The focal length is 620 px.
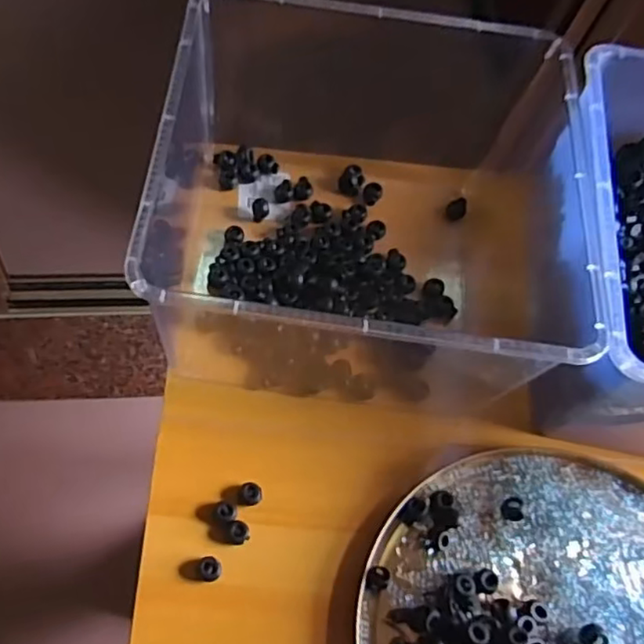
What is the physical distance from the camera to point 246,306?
1.220 ft

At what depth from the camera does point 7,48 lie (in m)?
1.410

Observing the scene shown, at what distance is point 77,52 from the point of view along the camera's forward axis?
1465mm

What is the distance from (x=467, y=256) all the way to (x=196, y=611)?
40.9 centimetres

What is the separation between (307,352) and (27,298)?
0.746 m

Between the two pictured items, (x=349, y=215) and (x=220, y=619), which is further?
(x=349, y=215)

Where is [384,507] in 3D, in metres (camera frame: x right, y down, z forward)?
(0.045, 0.144, 0.472)

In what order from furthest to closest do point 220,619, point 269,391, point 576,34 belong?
point 576,34 → point 269,391 → point 220,619

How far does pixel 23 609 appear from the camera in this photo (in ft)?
2.951

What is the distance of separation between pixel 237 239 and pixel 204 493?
0.235 meters

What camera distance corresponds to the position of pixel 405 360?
525mm

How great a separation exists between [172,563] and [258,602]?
67 mm

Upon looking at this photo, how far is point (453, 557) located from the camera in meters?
0.456

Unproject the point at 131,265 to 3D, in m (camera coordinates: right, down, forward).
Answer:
(-0.119, -0.033, 0.375)

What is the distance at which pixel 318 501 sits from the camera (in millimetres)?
462

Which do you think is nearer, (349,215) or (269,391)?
(269,391)

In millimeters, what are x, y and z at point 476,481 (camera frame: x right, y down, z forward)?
(116, 127, 495)

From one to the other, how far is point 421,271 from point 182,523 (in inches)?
13.57

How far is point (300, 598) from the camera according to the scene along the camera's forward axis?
41.9 cm

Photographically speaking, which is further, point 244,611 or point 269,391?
point 269,391

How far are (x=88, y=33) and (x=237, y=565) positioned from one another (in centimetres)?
143.5

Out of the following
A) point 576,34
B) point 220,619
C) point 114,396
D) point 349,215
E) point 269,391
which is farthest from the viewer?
point 114,396

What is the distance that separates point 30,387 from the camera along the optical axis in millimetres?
956
